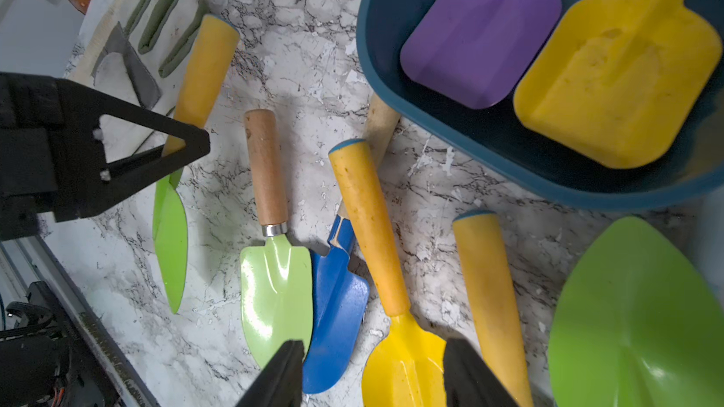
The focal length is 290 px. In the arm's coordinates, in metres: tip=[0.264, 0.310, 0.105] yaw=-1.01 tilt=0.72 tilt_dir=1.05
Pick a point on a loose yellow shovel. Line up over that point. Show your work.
Loose yellow shovel: at (398, 395)
Spot straight below the gripper: (426, 303)
Gap right in the picture ≈ -0.018 m
Gap up in the picture ≈ -0.053 m
Picture right, in the arm's axes = (cos(yaw), sin(yaw)) = (cos(-1.01), sin(-1.01)) = (0.532, -0.847)
Picture up, in the arm's axes = (-sin(yaw), cos(yaw)) = (0.847, 0.532)
Move = gap right × picture right + gap up × picture up = -0.018 × (0.532, -0.847) + (-0.053) × (0.847, 0.532) = (-0.054, -0.013) m
Goal = tip + move = (0.264, 0.310) + (-0.054, -0.013) = (0.210, 0.297) m
Distance to move = √((-0.054)² + (-0.013)²) = 0.056 m
Lined up before moving (within 0.02 m)? 0.056 ≥ 0.02, so no
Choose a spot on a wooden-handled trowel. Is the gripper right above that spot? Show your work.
Wooden-handled trowel: at (267, 168)
Spot straight below the gripper: (426, 303)
Gap right in the picture ≈ -0.110 m
Gap up in the picture ≈ 0.084 m
Picture right, in the arm's axes = (cos(yaw), sin(yaw)) = (cos(-1.01), sin(-1.01)) = (0.532, -0.847)
Picture up, in the arm's axes = (-sin(yaw), cos(yaw)) = (0.847, 0.532)
Move = gap right × picture right + gap up × picture up = -0.110 × (0.532, -0.847) + 0.084 × (0.847, 0.532) = (0.013, 0.138) m
Goal = tip + move = (0.264, 0.310) + (0.013, 0.138) = (0.277, 0.448) m
Distance to move = √(0.013² + 0.138²) = 0.139 m
Lined up (within 0.02 m)? 0.139 ≥ 0.02, so no
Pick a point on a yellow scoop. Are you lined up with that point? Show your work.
Yellow scoop: at (615, 82)
Spot straight below the gripper: (426, 303)
Gap right in the picture ≈ 0.103 m
Gap up in the picture ≈ 0.113 m
Picture right, in the arm's axes = (cos(yaw), sin(yaw)) = (cos(-1.01), sin(-1.01)) = (0.532, -0.847)
Picture up, in the arm's axes = (-sin(yaw), cos(yaw)) = (0.847, 0.532)
Move = gap right × picture right + gap up × picture up = 0.103 × (0.532, -0.847) + 0.113 × (0.847, 0.532) = (0.151, -0.027) m
Goal = tip + move = (0.264, 0.310) + (0.151, -0.027) = (0.415, 0.283) m
Distance to move = √(0.151² + (-0.027)²) = 0.153 m
Lined up (within 0.02 m)? 0.153 ≥ 0.02, so no
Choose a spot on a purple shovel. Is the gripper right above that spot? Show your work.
Purple shovel: at (479, 33)
Spot straight below the gripper: (426, 303)
Gap right in the picture ≈ 0.039 m
Gap up in the picture ≈ 0.155 m
Picture right, in the arm's axes = (cos(yaw), sin(yaw)) = (cos(-1.01), sin(-1.01)) = (0.532, -0.847)
Picture up, in the arm's axes = (-sin(yaw), cos(yaw)) = (0.847, 0.532)
Move = gap right × picture right + gap up × picture up = 0.039 × (0.532, -0.847) + 0.155 × (0.847, 0.532) = (0.152, 0.049) m
Goal = tip + move = (0.264, 0.310) + (0.152, 0.049) = (0.416, 0.359) m
Distance to move = √(0.152² + 0.049²) = 0.160 m
Lined up (within 0.02 m)? 0.160 ≥ 0.02, so no
